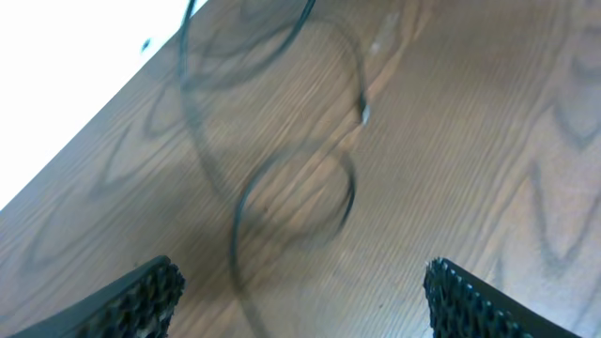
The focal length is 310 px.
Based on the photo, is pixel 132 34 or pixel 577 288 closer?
pixel 577 288

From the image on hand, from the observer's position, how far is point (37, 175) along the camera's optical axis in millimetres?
405

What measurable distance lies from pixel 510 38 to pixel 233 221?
42.4 centimetres

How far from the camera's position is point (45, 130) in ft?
1.28

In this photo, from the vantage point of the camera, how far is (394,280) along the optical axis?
289 millimetres

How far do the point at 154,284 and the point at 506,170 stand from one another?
35.0 cm

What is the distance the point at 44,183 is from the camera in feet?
1.30

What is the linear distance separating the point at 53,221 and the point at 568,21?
2.315ft

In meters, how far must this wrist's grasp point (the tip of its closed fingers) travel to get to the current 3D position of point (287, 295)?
0.22

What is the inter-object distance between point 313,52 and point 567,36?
329 mm

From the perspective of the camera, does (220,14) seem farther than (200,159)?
Yes

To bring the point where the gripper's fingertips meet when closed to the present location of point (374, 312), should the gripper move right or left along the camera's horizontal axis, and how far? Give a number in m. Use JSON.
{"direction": "right", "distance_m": 0.066}

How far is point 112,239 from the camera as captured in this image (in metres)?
0.35

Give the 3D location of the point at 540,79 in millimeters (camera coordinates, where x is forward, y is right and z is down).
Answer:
(365, 287, -109)

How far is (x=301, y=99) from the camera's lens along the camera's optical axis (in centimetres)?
40.1

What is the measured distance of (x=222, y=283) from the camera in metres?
0.31

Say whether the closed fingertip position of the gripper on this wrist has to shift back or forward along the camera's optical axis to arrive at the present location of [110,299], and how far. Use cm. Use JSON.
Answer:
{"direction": "back", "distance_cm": 2.7}

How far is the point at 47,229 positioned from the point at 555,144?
1.948ft

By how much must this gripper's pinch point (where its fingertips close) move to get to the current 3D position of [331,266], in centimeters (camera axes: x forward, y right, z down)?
(20.8, 2.9, 6.2)

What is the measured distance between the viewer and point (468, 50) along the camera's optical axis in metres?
0.40

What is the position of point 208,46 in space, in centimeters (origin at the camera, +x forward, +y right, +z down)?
(47.3, -14.8, -19.2)

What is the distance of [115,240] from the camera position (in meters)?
0.35

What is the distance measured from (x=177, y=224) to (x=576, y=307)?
39.1cm

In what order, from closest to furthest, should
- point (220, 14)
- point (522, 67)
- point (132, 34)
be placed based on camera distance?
point (522, 67)
point (132, 34)
point (220, 14)

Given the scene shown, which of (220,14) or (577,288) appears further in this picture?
(220,14)

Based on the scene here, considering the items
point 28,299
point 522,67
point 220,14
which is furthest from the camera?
point 220,14

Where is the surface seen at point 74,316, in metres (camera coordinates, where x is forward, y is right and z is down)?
(0.061, -0.046, 0.030)
